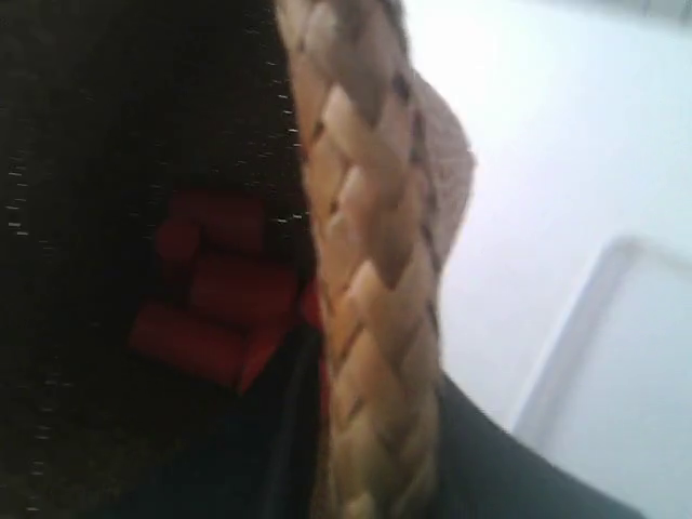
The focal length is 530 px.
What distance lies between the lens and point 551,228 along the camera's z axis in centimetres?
50.3

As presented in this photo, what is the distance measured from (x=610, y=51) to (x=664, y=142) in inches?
5.44

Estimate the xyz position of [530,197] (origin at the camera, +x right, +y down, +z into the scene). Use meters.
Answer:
(0.182, -0.037, 0.525)

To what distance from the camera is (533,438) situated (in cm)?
41.3

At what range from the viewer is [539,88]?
23.17 inches

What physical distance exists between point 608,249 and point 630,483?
195mm

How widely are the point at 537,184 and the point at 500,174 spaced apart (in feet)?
0.123

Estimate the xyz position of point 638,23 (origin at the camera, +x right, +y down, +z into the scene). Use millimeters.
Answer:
(341, -246, 624)

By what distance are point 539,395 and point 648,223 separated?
19.4 centimetres

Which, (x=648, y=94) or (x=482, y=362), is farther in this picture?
(x=648, y=94)

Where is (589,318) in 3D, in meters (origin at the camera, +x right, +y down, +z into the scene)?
(0.208, 0.070, 0.454)

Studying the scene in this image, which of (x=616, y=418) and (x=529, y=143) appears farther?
(x=529, y=143)

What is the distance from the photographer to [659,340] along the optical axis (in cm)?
43.6

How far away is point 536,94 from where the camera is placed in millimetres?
585

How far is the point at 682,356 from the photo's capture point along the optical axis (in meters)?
0.426

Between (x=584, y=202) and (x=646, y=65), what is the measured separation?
196mm

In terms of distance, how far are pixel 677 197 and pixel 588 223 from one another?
3.31 inches

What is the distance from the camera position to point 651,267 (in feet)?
1.537

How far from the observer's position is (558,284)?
47.4 cm

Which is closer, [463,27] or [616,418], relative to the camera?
[616,418]

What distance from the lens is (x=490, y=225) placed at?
0.516 m
